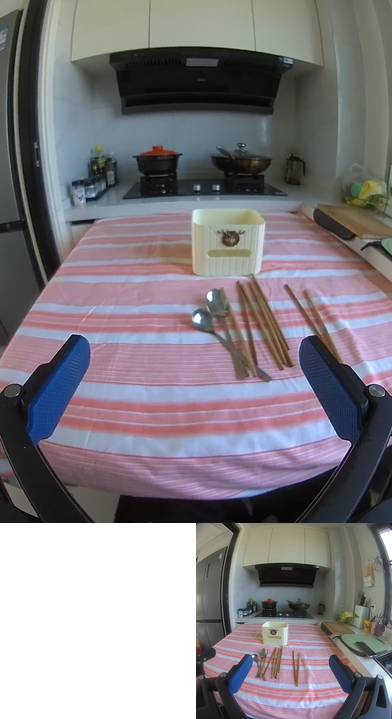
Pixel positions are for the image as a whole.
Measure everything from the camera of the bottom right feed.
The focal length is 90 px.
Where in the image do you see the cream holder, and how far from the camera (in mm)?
(275, 633), 551 mm

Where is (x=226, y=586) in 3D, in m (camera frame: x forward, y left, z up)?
(0.819, 0.792, 0.431)

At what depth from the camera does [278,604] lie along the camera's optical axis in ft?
5.13

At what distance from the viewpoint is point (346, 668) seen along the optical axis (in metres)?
0.07

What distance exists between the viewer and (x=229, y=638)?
23.58 inches

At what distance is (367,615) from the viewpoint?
808 mm

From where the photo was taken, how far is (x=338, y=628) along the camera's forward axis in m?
0.73

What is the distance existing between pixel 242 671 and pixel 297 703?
0.25 metres

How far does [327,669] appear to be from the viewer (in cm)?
37.0

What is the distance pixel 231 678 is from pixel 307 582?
1514 millimetres

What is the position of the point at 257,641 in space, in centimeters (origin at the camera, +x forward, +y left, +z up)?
(59.8, 25.4, -14.2)

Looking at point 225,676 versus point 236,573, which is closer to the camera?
point 225,676

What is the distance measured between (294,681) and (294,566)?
1.25m

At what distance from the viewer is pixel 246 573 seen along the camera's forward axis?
1.18 m

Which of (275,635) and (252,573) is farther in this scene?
(252,573)

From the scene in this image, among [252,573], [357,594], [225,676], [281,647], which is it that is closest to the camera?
[225,676]

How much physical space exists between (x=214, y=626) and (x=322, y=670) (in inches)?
54.97

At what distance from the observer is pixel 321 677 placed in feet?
1.06
